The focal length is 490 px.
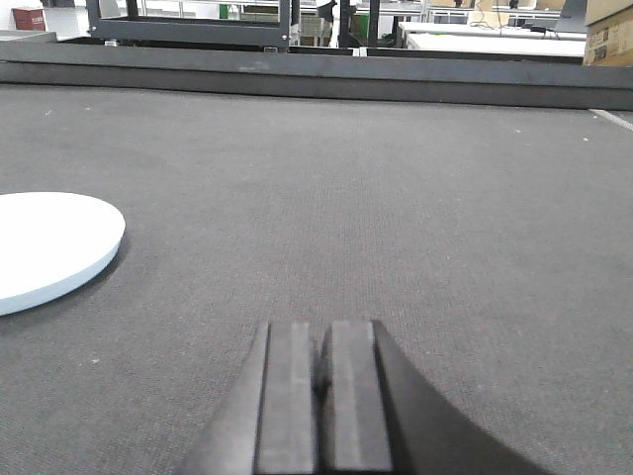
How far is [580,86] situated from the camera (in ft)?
3.187

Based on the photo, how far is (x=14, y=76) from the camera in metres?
0.955

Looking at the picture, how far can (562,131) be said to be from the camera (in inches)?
32.28

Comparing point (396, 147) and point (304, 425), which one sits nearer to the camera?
point (304, 425)

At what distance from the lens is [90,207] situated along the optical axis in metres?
0.468

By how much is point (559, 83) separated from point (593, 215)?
1.828ft

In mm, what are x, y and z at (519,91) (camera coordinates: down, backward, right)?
(-258, -973, 403)

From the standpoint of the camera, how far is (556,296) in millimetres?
375

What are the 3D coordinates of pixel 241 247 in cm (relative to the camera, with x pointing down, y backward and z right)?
(2.3, -42.6, -6.5)

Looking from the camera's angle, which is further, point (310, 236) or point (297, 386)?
point (310, 236)

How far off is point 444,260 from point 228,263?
18.3 centimetres

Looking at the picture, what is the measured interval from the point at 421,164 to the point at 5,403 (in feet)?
1.703

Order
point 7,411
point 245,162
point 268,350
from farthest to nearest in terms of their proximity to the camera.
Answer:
point 245,162 > point 7,411 > point 268,350

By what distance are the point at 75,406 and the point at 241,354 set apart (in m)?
0.095

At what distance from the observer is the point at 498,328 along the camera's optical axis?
340 millimetres

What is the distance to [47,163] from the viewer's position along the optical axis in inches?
23.31

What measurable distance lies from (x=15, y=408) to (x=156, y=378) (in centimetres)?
7.0

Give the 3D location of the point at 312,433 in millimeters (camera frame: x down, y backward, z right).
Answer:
(34, -80, -1)

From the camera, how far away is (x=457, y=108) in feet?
3.116

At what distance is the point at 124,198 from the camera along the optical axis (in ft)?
1.667

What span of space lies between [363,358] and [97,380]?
227 millimetres

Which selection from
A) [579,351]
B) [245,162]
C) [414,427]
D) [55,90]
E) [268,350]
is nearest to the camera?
[414,427]

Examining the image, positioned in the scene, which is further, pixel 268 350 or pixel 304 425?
pixel 268 350
